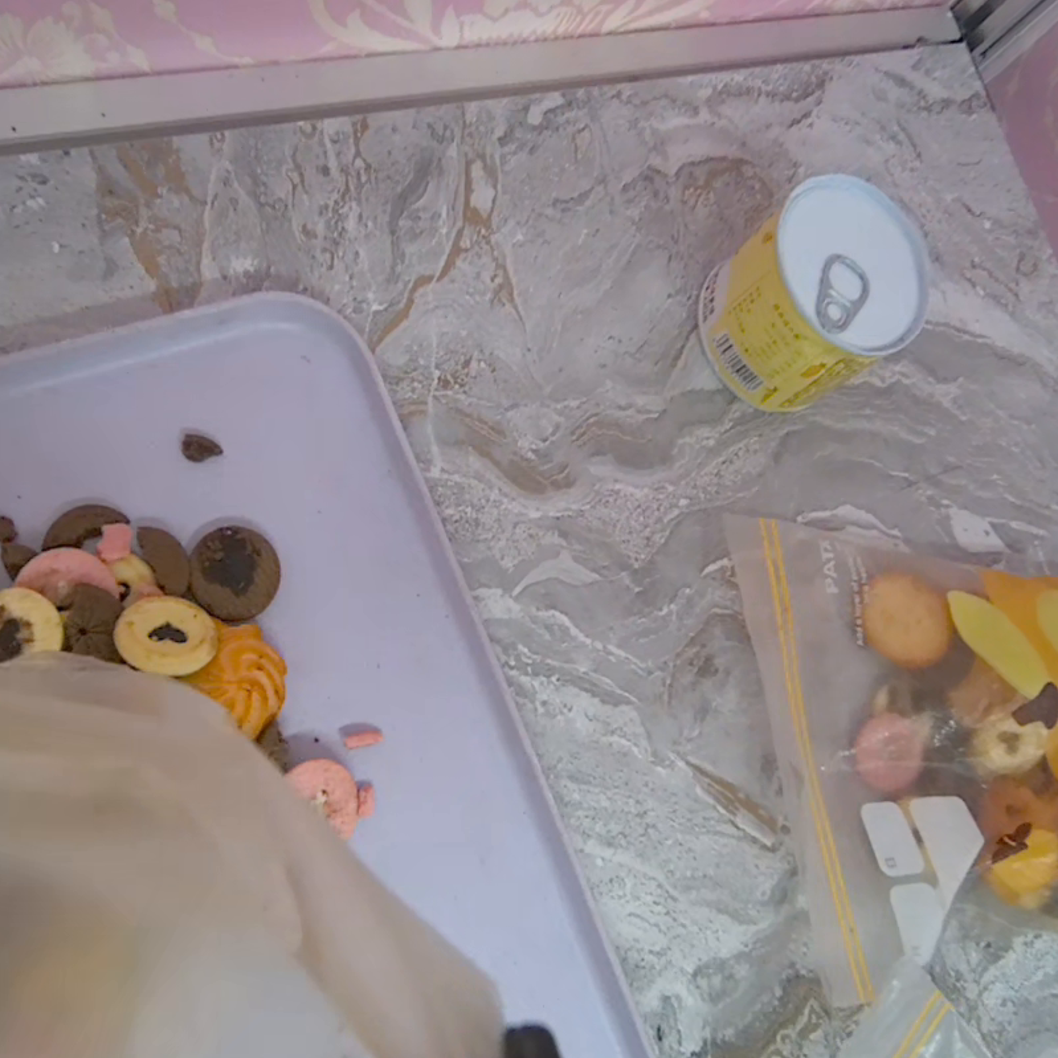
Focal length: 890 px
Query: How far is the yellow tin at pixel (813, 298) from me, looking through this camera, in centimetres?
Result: Roughly 35.5 cm from the viewpoint.
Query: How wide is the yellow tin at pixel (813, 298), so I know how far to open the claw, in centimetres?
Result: 6.9 cm wide.
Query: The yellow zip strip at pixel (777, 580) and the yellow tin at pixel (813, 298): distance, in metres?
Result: I'd say 0.108 m.
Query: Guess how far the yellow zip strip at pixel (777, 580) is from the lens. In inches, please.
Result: Approximately 14.8 in.
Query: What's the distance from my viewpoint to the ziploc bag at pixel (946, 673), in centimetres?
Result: Maybe 38.5 cm.
